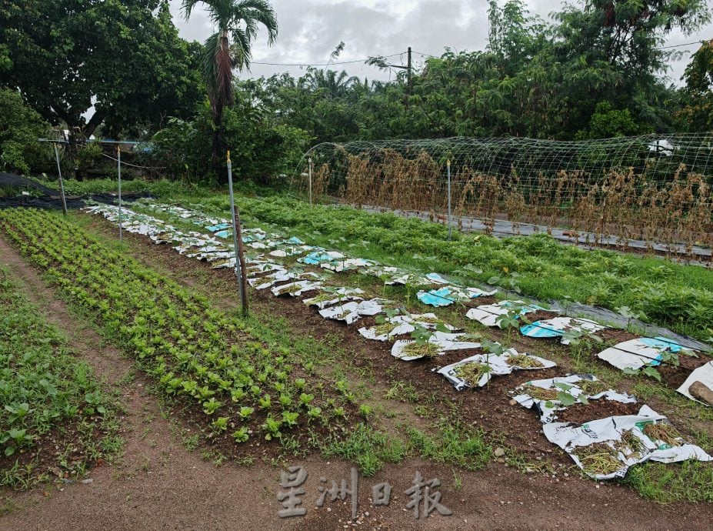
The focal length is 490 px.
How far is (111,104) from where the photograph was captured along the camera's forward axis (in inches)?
659

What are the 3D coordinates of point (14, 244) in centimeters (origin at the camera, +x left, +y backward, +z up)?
(538, -768, 33)

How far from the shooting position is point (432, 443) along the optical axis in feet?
9.43

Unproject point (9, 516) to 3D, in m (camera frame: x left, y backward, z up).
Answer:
(1.66, -2.34, -1.21)

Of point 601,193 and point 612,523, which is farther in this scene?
point 601,193

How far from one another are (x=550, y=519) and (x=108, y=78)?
18.1m

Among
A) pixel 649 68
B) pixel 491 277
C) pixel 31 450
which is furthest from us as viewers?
pixel 649 68

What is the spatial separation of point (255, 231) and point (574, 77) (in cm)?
950

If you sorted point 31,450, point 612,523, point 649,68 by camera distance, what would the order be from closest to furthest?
point 612,523, point 31,450, point 649,68

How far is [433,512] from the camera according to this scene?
239 centimetres

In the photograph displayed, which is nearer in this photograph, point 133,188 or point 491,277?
point 491,277

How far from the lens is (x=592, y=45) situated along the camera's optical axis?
43.3 feet

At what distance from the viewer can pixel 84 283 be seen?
18.2ft

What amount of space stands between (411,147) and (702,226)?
20.9 feet

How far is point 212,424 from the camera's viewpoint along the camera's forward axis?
2998mm

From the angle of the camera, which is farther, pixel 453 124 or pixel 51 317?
pixel 453 124

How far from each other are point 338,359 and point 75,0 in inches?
671

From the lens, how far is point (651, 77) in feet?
43.1

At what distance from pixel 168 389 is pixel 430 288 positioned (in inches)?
115

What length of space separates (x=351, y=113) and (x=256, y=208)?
1007cm

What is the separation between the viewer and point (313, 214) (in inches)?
396

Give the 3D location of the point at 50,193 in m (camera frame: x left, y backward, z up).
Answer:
(7.60, -12.11, 1.78)

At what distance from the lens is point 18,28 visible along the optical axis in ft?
48.9
